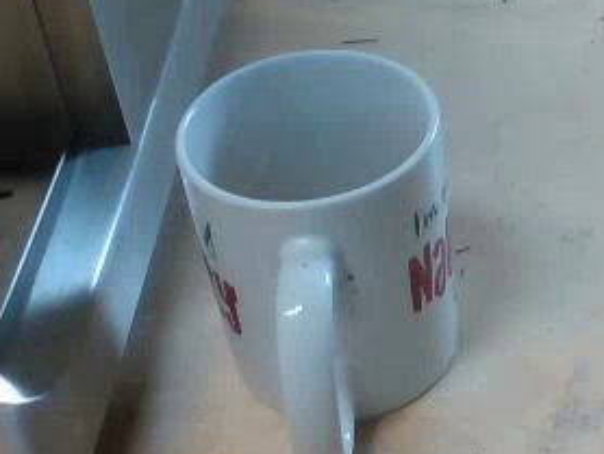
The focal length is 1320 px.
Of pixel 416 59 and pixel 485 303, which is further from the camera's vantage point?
pixel 416 59

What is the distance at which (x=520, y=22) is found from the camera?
620mm

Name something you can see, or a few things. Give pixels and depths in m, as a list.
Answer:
- white mug [320, 246]: 0.389 m

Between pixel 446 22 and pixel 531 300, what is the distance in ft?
0.637

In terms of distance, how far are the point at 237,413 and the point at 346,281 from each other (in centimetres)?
7.9

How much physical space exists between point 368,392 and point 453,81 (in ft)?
0.665

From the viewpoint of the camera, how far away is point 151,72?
522 millimetres

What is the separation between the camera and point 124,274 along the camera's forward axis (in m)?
0.462

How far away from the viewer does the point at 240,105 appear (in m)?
0.443

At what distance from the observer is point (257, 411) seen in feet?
1.490

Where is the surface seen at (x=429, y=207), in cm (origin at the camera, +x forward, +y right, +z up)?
(40.7, 3.9, 0.6)

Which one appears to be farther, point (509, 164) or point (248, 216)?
point (509, 164)

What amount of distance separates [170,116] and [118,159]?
0.049 meters

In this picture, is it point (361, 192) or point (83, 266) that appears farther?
point (83, 266)

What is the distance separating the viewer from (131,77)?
49.8 centimetres

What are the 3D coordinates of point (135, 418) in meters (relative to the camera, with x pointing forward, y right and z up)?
(0.460, -0.057, -0.066)

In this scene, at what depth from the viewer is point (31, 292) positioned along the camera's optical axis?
16.99 inches

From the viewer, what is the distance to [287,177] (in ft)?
1.515
